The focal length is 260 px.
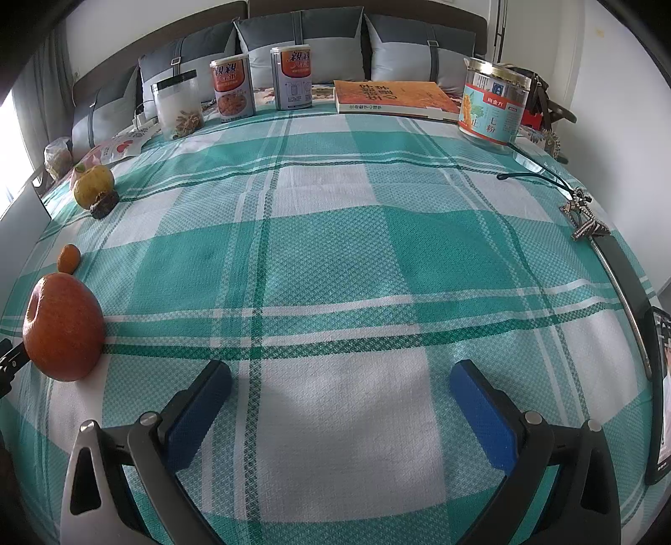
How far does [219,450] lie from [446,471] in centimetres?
9.6

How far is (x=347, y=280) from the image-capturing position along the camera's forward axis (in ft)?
0.45

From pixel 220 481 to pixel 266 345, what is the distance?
0.225ft

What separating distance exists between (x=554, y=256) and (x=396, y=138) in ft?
0.69

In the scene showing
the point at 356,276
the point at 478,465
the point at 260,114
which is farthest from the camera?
the point at 260,114

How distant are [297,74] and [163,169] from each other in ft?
0.81

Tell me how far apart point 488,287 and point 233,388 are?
0.14 metres

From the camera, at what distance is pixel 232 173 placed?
21.4cm

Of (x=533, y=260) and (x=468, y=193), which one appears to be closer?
(x=533, y=260)

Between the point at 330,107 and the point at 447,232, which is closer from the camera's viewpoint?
the point at 447,232

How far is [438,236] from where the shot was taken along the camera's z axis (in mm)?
157

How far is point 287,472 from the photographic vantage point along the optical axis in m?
0.08

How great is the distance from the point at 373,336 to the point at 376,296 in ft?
0.07

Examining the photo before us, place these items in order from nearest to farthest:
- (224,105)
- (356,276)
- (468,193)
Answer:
(356,276), (468,193), (224,105)

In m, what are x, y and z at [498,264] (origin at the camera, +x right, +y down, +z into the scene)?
(0.102, -0.015, 0.144)

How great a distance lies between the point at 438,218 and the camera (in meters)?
0.17

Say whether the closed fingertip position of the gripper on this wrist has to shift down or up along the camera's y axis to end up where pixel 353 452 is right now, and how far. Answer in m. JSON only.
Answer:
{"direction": "down", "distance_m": 0.029}

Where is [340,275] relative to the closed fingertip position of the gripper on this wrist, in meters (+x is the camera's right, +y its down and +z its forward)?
(-0.001, -0.044, 0.011)

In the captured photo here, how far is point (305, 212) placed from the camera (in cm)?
17.3

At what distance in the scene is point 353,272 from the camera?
0.463ft

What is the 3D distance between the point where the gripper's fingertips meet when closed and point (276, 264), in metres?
0.07

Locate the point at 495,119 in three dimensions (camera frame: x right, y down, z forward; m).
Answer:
(0.198, -0.214, 0.231)

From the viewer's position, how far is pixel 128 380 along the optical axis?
3.93 inches

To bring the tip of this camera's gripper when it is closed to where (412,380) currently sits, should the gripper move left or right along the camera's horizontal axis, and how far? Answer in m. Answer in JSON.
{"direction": "right", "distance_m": 0.031}

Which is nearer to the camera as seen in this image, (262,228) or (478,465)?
(478,465)

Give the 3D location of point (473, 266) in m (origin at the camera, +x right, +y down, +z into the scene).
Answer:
(0.081, -0.013, 0.143)

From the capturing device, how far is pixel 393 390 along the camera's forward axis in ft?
0.34
